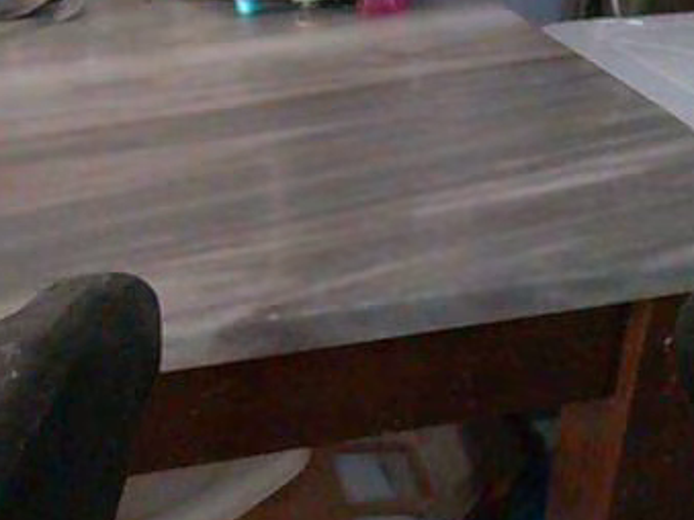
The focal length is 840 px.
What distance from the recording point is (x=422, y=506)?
0.795m

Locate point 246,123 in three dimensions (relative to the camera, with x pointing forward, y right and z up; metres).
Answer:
(0.431, -0.051, 0.071)

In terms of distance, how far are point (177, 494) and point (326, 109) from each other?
45.8 centimetres

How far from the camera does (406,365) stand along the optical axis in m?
0.336

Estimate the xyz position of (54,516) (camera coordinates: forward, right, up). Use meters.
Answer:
(0.072, -0.025, -0.022)

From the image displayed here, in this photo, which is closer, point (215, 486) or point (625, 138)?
point (625, 138)

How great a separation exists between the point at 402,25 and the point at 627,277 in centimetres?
33.8

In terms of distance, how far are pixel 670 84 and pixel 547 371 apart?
8.60 inches

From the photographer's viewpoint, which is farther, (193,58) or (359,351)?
(193,58)

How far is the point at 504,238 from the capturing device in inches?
12.47

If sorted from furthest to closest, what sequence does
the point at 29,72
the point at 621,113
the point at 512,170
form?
the point at 29,72, the point at 621,113, the point at 512,170

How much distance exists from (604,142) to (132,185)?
0.730ft

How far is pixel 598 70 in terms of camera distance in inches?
19.30

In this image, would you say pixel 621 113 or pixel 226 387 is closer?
pixel 226 387

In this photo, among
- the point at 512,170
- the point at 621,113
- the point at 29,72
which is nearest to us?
the point at 512,170

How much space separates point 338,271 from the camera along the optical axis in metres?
0.301

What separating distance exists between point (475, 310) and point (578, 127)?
0.162 meters

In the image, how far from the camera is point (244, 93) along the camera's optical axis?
47.2 centimetres

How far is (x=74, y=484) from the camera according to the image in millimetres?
77

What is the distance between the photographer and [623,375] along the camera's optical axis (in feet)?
1.200

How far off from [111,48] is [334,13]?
6.45 inches

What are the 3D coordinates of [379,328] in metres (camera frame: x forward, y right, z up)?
(0.289, 0.012, -0.023)

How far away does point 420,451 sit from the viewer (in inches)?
33.60
